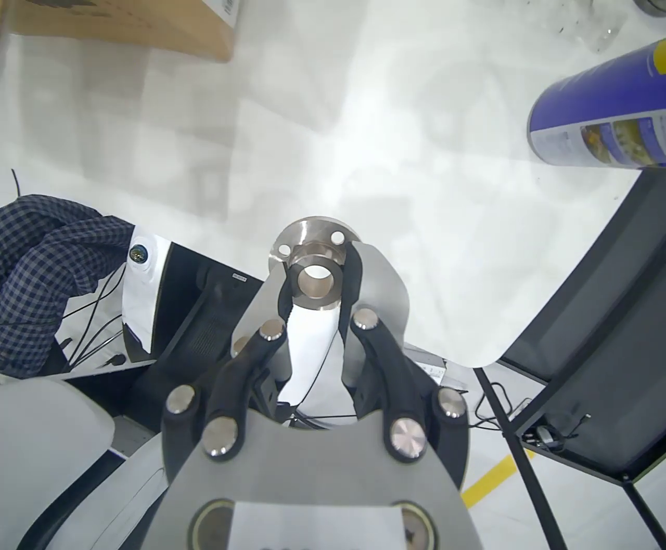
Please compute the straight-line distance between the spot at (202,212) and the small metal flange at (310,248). 203 millimetres
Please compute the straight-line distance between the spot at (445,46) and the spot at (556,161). 122 millimetres
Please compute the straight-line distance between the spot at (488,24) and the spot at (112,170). 392 millimetres
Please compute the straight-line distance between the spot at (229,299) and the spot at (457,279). 626 millimetres
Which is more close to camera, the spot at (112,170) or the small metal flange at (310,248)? the small metal flange at (310,248)
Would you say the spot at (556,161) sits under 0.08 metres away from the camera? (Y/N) N
